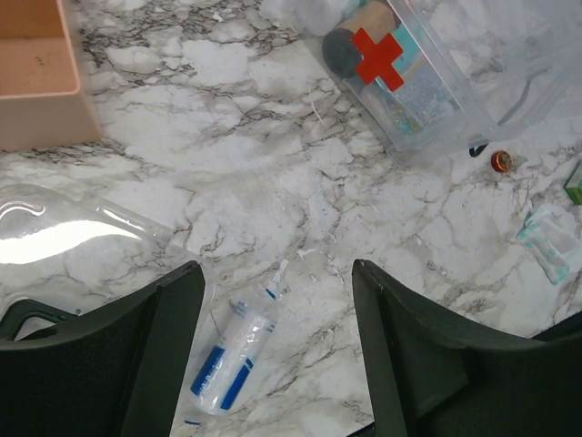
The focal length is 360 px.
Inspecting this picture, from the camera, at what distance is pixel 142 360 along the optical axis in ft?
0.29

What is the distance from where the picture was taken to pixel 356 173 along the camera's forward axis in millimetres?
351

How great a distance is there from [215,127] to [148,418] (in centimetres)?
25.3

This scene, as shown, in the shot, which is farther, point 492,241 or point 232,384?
point 492,241

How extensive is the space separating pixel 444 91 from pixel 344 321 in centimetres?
21.3

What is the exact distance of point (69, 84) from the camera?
10.43 inches

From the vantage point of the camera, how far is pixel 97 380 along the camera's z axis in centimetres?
6.8

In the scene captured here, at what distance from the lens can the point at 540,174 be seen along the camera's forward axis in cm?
44.6

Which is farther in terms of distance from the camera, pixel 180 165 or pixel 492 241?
pixel 492 241

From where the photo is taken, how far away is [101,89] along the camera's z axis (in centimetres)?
27.6

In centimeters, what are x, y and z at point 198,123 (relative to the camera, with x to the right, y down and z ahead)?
(-8.1, -8.4, 30.0)

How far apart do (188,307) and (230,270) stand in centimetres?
17.4

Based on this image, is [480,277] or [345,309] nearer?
[345,309]

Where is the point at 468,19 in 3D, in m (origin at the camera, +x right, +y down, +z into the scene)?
(0.209, -0.244, 0.422)

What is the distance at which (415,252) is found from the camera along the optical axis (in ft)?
1.21

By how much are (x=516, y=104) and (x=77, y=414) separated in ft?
1.25

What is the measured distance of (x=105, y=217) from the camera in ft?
0.89

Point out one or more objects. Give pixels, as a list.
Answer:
- clear blister shell [55, 228]
